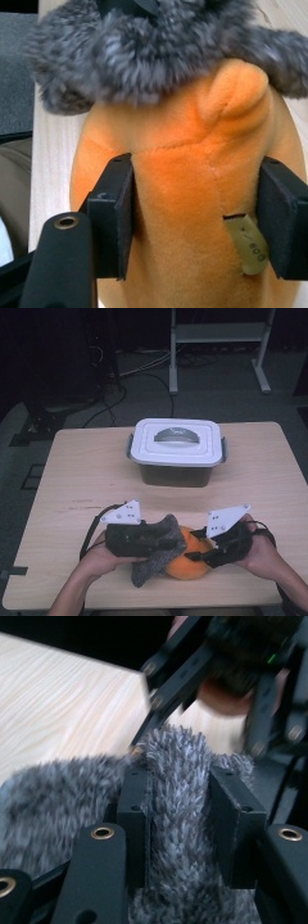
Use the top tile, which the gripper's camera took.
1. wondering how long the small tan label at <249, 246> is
1.9 cm.
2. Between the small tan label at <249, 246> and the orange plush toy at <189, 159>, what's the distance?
3.3 cm.
